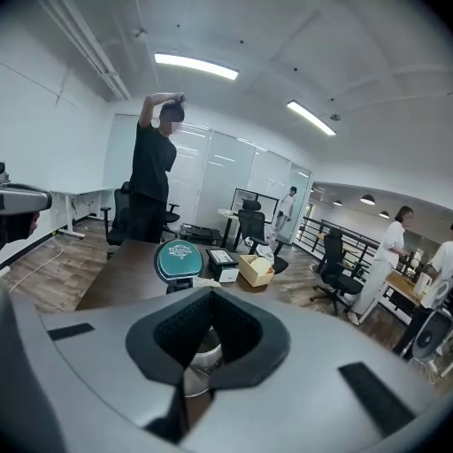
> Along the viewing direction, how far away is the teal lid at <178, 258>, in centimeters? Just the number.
22.9
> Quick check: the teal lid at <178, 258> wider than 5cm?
Yes.
